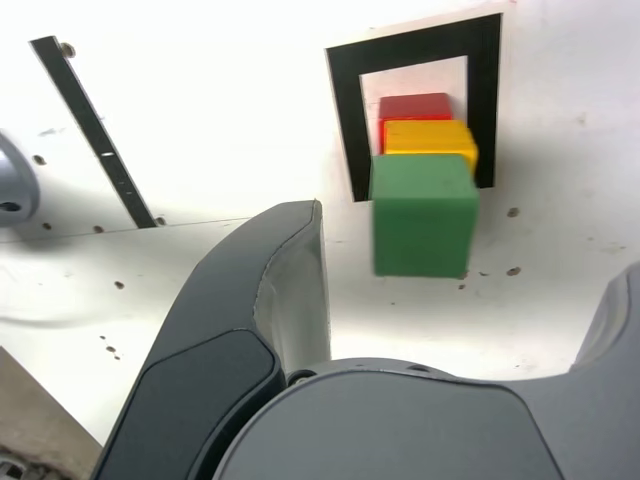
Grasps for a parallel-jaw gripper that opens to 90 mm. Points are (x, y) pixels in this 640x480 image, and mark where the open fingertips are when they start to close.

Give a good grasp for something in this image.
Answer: [[349, 201], [488, 199]]

